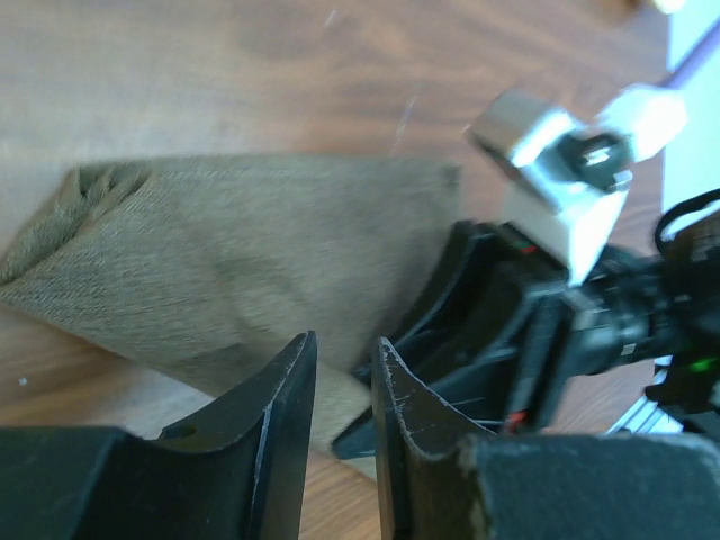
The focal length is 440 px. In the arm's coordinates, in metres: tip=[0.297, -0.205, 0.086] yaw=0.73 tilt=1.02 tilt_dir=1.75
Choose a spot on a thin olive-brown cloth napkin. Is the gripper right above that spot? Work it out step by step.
Thin olive-brown cloth napkin: pixel (169, 261)
Where the gripper would land: (252, 324)
Gap right in the image ≈ -0.037 m
Gap up in the image ≈ 0.028 m
Image right, in the arm's axes = (cos(yaw), sin(yaw)) = (cos(0.73), sin(0.73)) = (0.745, 0.667)
Image up, in the arm's axes = (-sin(yaw), cos(yaw)) = (-0.667, 0.745)
Move = gap right · image right + gap up · image up = -0.037 · (0.745, 0.667) + 0.028 · (-0.667, 0.745) = (-0.046, -0.004) m
Goal = tip + move = (0.297, -0.205) + (-0.046, -0.004) = (0.251, -0.209) m
Distance to move = √((-0.046)² + (-0.004)²) = 0.046 m
Lined up (within 0.02 m)? 0.046 ≥ 0.02, so no
